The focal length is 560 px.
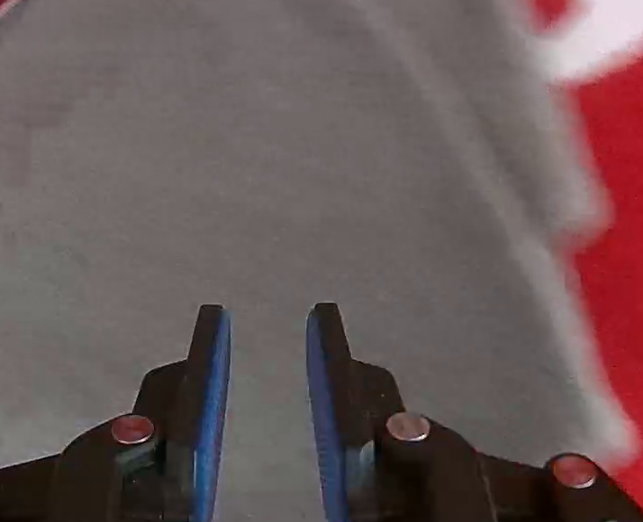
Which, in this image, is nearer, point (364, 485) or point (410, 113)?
point (364, 485)

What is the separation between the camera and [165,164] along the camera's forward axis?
197mm

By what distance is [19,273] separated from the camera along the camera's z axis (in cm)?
21.6

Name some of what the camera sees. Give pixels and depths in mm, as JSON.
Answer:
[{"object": "garment", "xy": [142, 200], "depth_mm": 198}]

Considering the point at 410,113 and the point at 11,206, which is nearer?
the point at 410,113

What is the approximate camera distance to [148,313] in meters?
0.193

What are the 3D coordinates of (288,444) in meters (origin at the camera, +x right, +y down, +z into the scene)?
(-0.010, 0.060, 0.175)

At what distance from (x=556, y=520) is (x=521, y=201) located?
0.110 m

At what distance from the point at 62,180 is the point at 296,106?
0.107 metres

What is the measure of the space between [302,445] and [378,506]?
10.1cm

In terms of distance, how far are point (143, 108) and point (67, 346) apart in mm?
99

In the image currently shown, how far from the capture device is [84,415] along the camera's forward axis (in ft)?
0.645

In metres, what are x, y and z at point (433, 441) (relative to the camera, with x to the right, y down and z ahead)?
(0.017, 0.028, 0.082)

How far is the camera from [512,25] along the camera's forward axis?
6.41 inches

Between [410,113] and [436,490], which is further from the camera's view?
[410,113]

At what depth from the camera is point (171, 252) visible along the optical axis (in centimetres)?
19.2

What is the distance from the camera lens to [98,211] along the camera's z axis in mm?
205

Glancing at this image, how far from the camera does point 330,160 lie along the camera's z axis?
0.571ft
